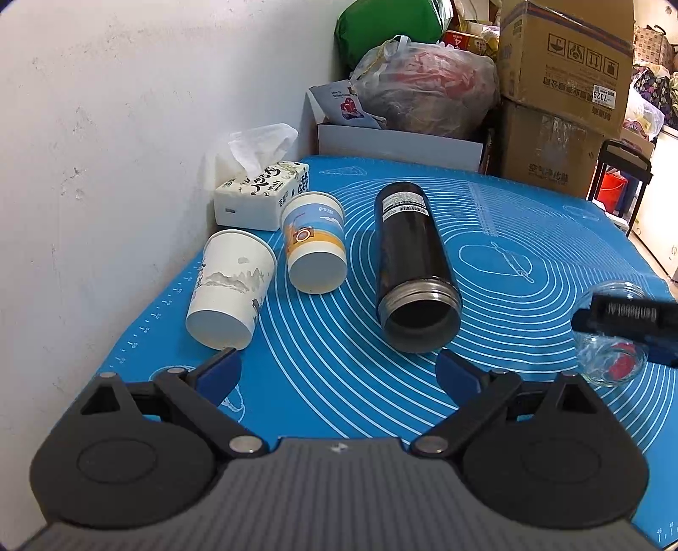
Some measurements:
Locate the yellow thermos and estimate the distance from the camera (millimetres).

I don't see the yellow thermos anywhere in the frame.

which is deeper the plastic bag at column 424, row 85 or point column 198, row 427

My answer is the plastic bag at column 424, row 85.

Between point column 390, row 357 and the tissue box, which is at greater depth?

The tissue box.

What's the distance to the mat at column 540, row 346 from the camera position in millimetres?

That's 234 mm.

